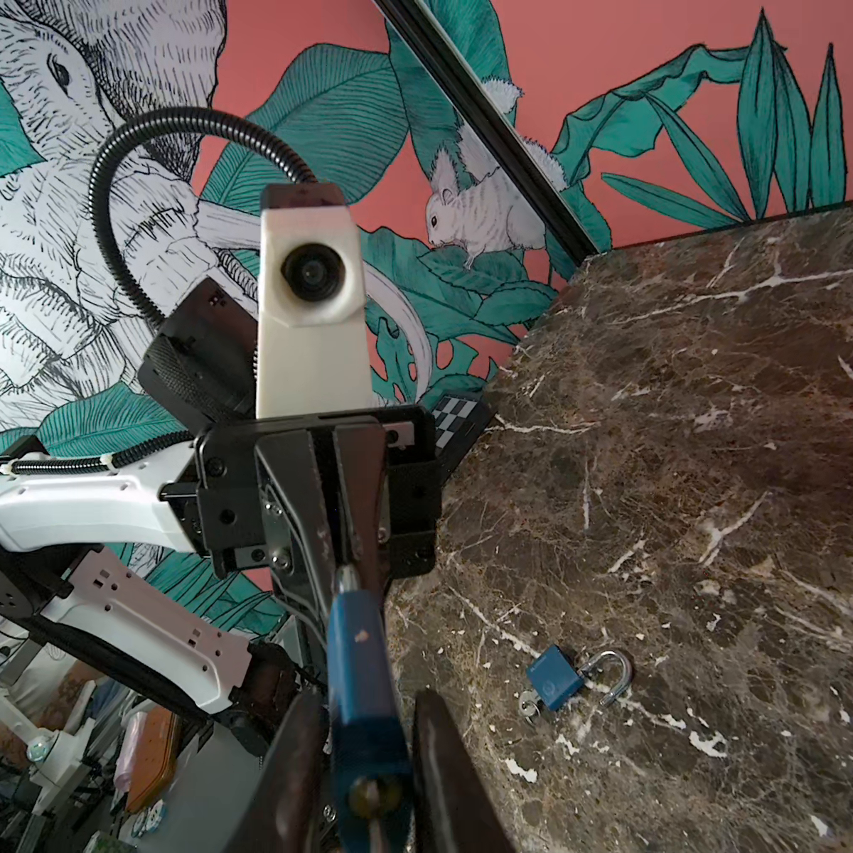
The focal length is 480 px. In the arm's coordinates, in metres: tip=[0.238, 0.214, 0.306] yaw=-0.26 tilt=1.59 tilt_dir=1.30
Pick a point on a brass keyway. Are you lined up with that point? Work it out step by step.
Brass keyway: at (365, 797)
Spot straight below the gripper: below the picture
Gap right in the picture ≈ 0.009 m
Gap up in the picture ≈ -0.020 m, after correcting for the viewing angle (in raw pixels, the point is above the landing spot)
Picture right, in the arm's axes = (cos(yaw), sin(yaw)) = (cos(-0.26), sin(-0.26)) = (0.966, -0.257)
Picture up, in the arm's axes = (-sin(yaw), cos(yaw)) = (0.257, 0.966)
Move = gap right × picture right + gap up × picture up = 0.009 × (0.966, -0.257) + (-0.020) × (0.257, 0.966) = (0.004, -0.022) m
New position = tip + move = (0.238, 0.214) + (0.004, -0.022) = (0.242, 0.192) m
Distance to move = √(0.004² + (-0.022)²) = 0.022 m
Lined up (within 0.02 m)? 0.022 ≥ 0.02, so no
